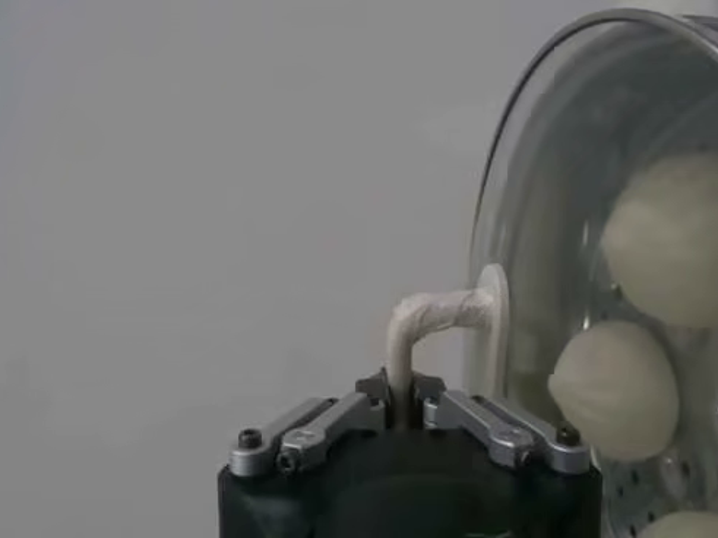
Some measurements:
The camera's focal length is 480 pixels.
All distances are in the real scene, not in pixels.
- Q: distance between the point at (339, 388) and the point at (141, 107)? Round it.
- roughly 33 centimeters
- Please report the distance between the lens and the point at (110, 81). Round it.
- roughly 46 centimeters
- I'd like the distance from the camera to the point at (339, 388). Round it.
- roughly 49 centimeters
